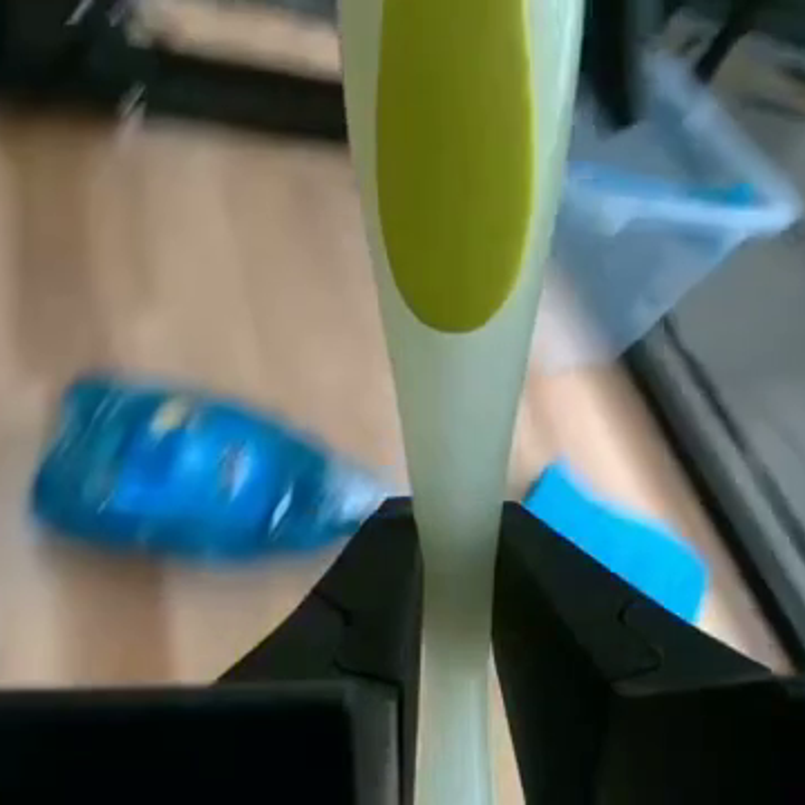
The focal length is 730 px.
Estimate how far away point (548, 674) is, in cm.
7.3
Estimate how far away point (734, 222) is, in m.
0.374
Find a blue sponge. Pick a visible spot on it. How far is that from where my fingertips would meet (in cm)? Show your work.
Where the fingertips would meet: pixel (463, 529), depth ≈ 10.9 cm
Blue sponge: pixel (629, 544), depth ≈ 38.6 cm
Ahead = object depth - fingertip depth = 38.6 - 10.9 = 27.7 cm
Right of the fingertips ≈ 11.5 cm
Down from the fingertips ≈ 5.6 cm
Total distance = sqrt(ahead^2 + right^2 + down^2) = sqrt(27.7^2 + 11.5^2 + 5.6^2) = 30.5 cm
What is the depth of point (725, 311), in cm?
241.9
